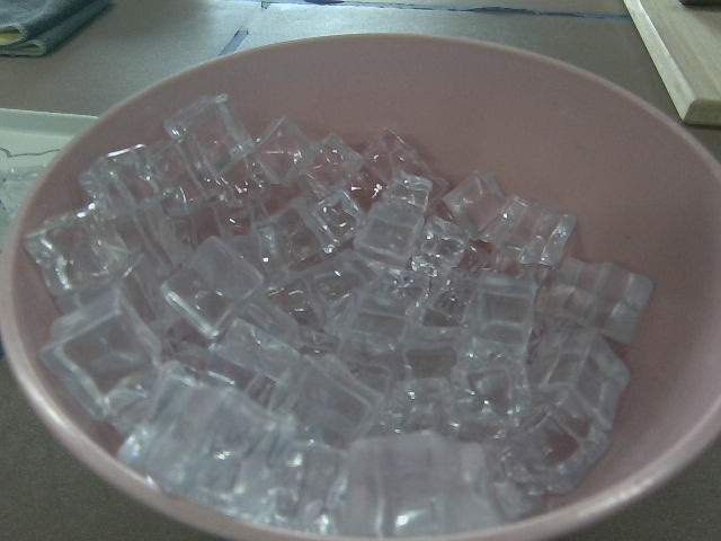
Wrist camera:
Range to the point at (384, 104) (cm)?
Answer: Approx. 23.1 cm.
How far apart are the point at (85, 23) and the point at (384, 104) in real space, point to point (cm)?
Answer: Approx. 39.2 cm.
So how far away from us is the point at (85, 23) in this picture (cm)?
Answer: Approx. 47.7 cm.
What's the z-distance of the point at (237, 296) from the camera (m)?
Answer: Approx. 0.165 m.
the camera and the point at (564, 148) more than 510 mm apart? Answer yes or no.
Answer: No.
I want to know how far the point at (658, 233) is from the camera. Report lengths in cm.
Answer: Approx. 17.2 cm.
